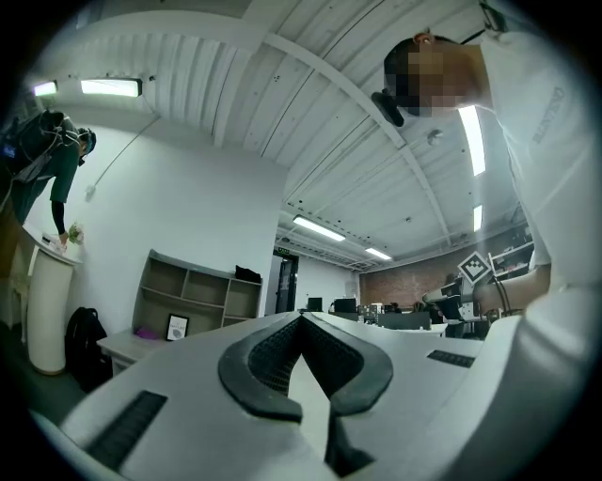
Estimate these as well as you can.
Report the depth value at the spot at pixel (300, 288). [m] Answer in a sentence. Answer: The image puts the spot at pixel (300, 288) at a depth of 4.25 m.
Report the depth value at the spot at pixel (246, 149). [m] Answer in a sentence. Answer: The image puts the spot at pixel (246, 149) at a depth of 1.60 m.
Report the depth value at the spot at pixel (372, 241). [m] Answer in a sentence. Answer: The image puts the spot at pixel (372, 241) at a depth of 3.73 m.
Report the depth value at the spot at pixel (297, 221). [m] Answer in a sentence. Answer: The image puts the spot at pixel (297, 221) at a depth of 2.31 m.
